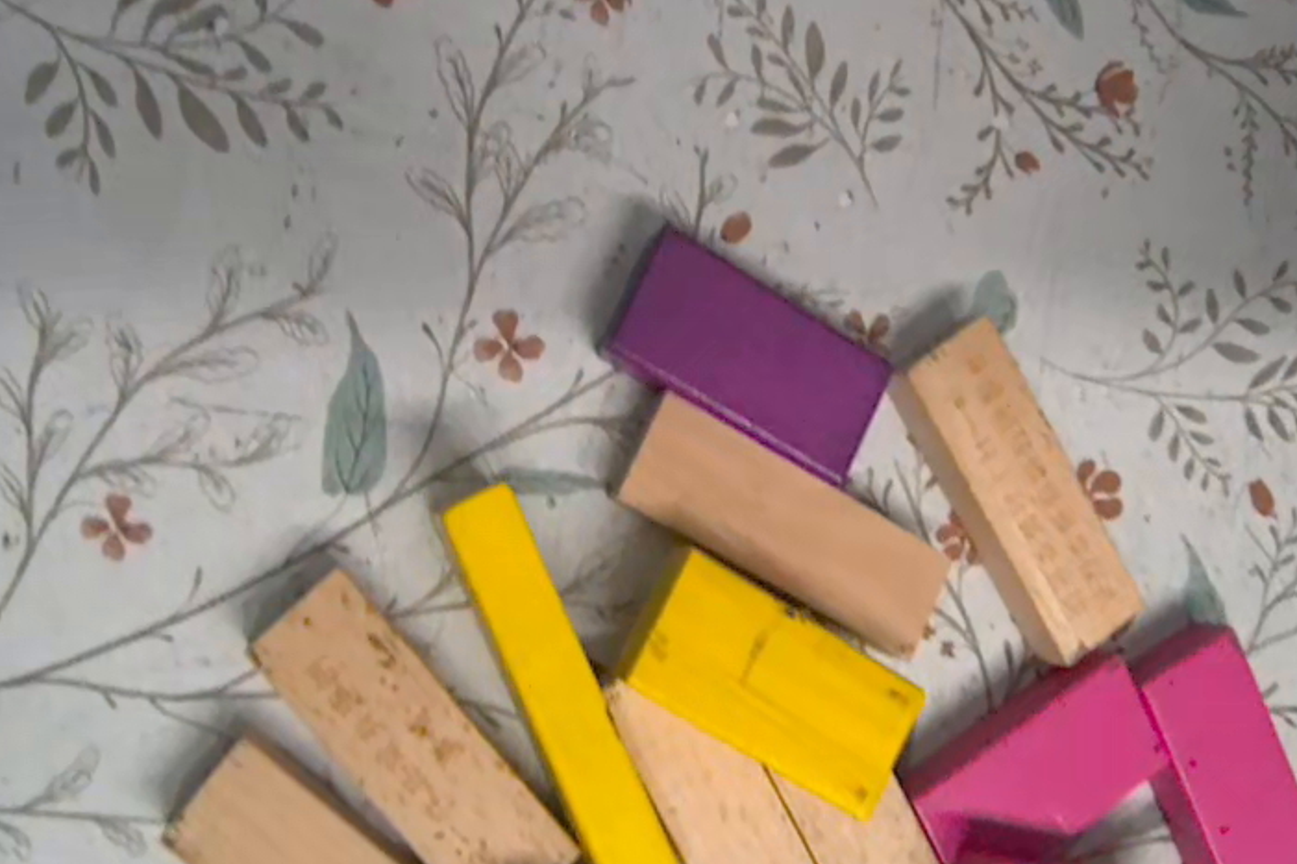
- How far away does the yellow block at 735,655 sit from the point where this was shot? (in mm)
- Approximately 251 millimeters.
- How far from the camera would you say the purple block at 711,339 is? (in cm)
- Approximately 26.5 centimeters.
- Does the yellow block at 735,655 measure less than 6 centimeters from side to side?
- Yes.
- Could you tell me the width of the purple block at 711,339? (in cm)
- Approximately 2.8 centimeters.
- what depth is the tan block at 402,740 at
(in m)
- Approximately 0.250 meters.
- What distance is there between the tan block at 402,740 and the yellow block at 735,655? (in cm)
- Approximately 6.9 centimeters.
